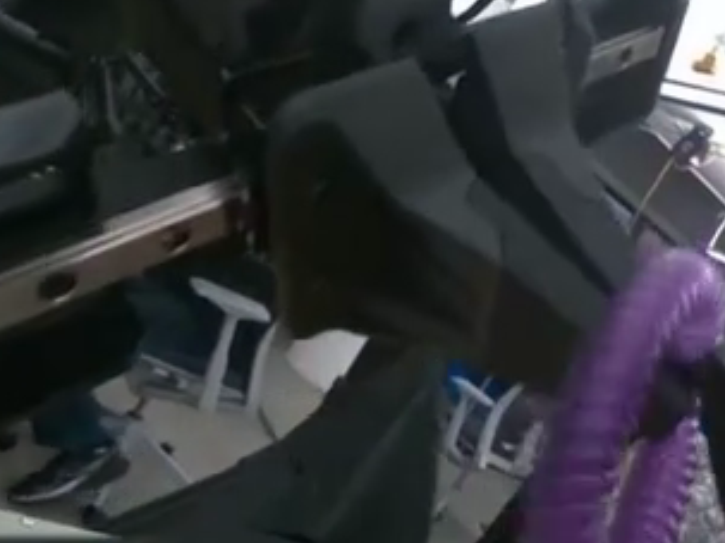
Operator: If you measured from the camera, how much farther would the point at (20, 529) be than the point at (70, 324)? A rough figure will do.
Robot: 393mm.
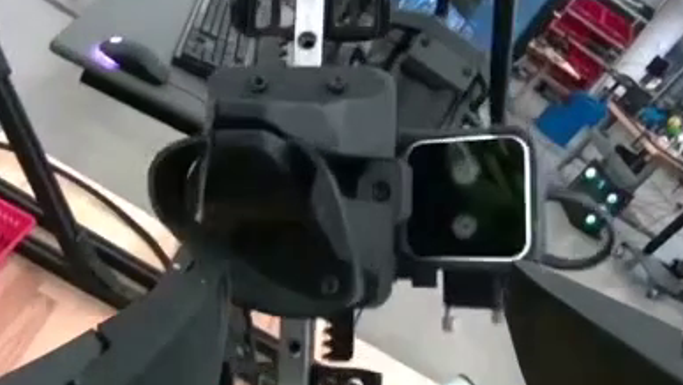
Operator: If you measured from the camera, how much farther would the point at (592, 99) be than the point at (380, 175)? A rough figure will do.
Robot: 5529mm.
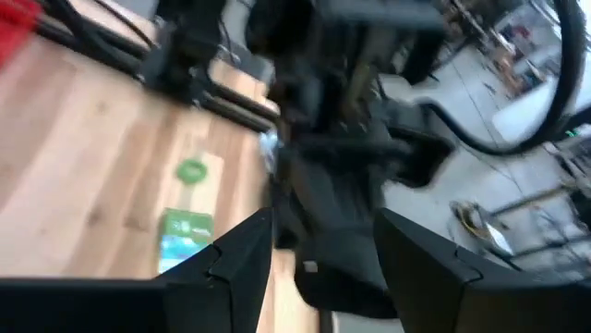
Operator: If you measured from the camera, how much farther would the point at (17, 54) be than the point at (18, 264)? A rough figure will do.
Robot: 118mm.
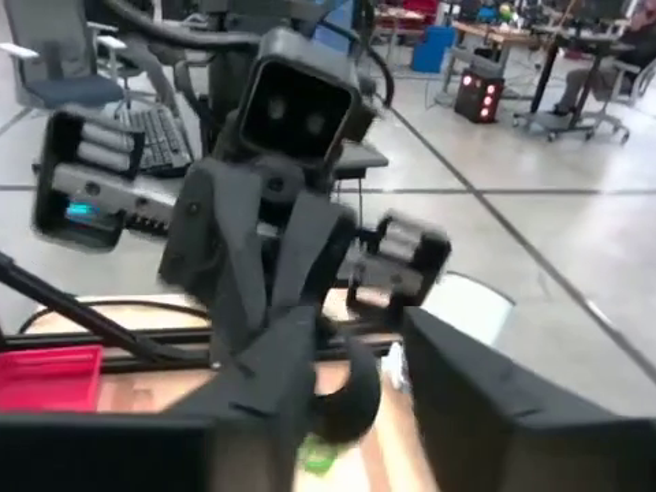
Operator: If you measured from the camera, how much farther would the point at (610, 159) be than the point at (584, 200)? A rough figure will do.
Robot: 796mm.
